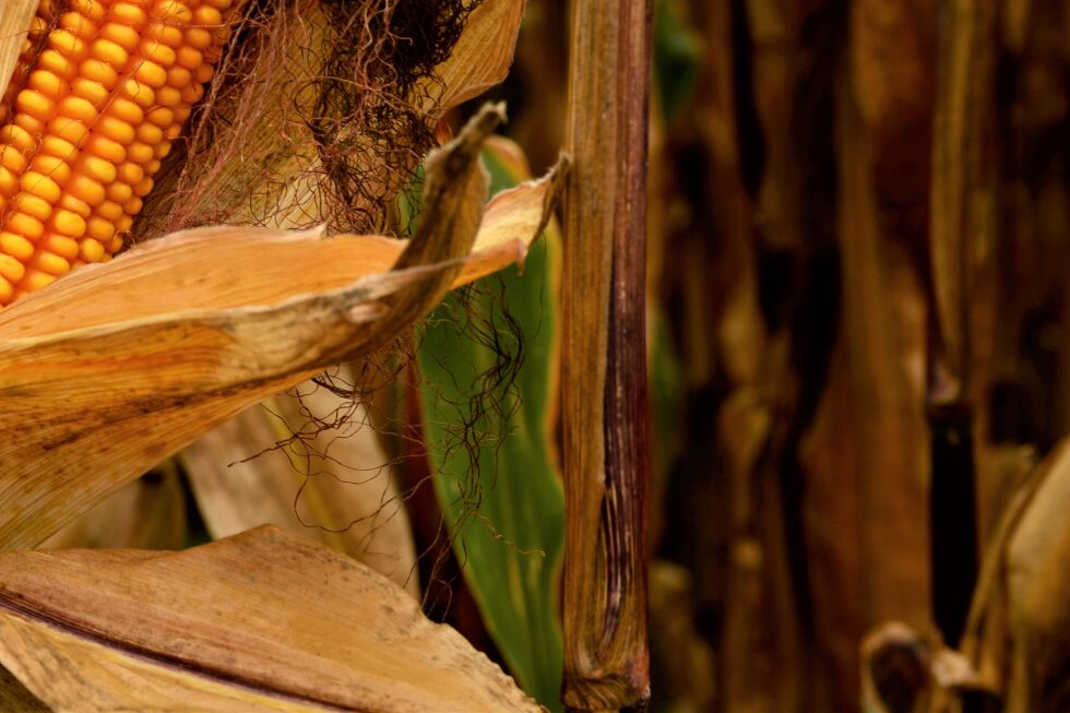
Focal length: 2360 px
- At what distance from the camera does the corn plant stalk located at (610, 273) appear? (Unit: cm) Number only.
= 53.6
